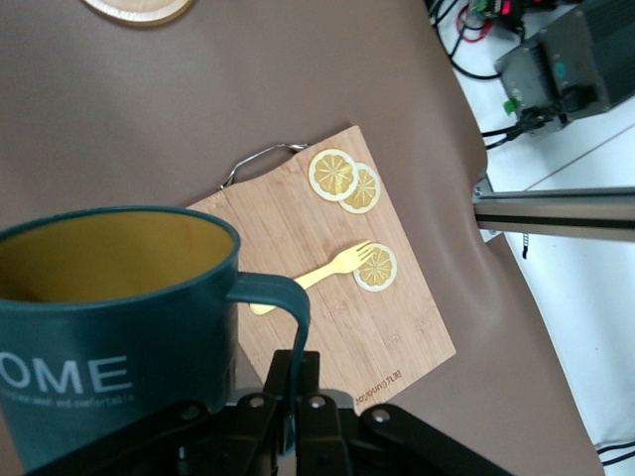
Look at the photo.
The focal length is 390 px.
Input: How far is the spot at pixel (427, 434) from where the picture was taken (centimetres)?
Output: 10.1
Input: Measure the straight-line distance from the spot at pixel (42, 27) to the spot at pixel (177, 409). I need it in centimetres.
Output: 42.7
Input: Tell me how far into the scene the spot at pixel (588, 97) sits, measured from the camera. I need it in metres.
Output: 0.451
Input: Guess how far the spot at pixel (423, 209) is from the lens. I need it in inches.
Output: 19.3
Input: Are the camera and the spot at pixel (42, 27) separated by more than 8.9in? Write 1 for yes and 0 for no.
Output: 1
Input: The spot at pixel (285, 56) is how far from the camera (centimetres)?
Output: 43.6
